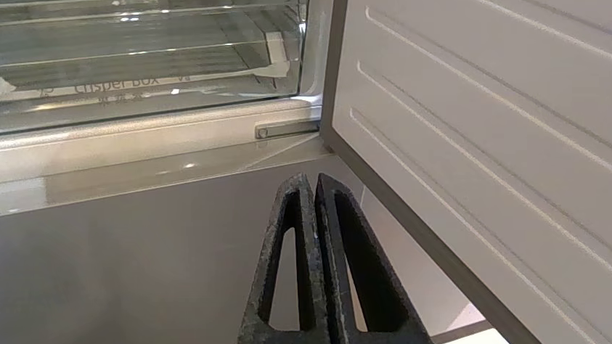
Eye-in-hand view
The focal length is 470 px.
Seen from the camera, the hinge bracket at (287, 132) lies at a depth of 649 millimeters.
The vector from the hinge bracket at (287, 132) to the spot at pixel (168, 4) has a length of 220 millimeters.
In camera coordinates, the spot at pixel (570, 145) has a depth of 303 millimeters.
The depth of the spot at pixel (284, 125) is 649 millimeters.
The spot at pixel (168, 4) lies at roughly 545 millimeters from the camera.
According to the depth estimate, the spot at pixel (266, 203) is 655 millimeters from the camera.
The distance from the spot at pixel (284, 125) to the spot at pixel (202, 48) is 148 millimeters.
